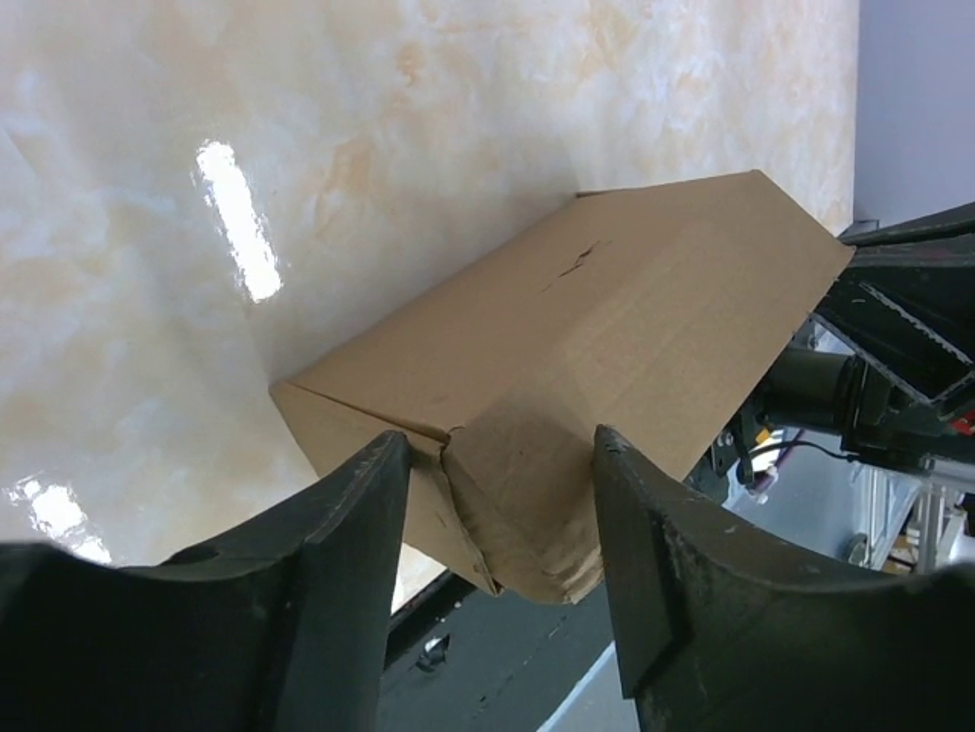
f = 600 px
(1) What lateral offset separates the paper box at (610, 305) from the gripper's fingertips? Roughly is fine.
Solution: 3 centimetres to the right
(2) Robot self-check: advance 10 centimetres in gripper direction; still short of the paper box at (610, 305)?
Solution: no
